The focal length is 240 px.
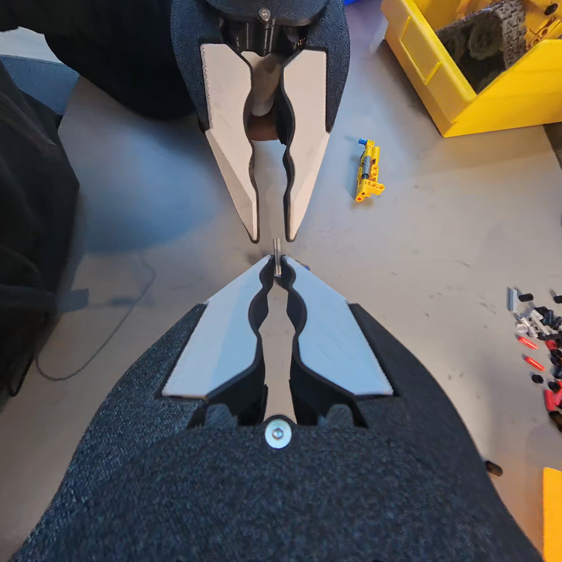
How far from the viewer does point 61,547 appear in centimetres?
3.8

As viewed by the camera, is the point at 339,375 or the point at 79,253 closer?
the point at 339,375

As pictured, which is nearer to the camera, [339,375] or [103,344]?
[339,375]

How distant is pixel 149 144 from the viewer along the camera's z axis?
23.0cm

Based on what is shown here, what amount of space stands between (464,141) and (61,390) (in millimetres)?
475

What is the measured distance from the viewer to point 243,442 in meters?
0.050

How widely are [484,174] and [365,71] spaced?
20.0cm

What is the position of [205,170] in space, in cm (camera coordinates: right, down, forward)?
(-7.4, -10.8, 23.1)

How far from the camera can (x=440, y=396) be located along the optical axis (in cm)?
6.3

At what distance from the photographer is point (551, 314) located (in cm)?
23.1

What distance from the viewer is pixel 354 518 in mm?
41

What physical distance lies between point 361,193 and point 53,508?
264 mm

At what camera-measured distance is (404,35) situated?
11.27 inches

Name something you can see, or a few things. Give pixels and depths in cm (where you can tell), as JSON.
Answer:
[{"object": "grey worktop", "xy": [426, 243], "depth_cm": 24.1}, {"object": "small grey pin", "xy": [276, 257]}]

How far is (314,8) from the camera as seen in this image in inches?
4.79

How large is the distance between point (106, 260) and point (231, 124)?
14.8 cm

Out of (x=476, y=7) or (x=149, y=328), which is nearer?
(x=149, y=328)

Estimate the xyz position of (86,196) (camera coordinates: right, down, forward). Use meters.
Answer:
(-0.169, -0.074, 0.206)
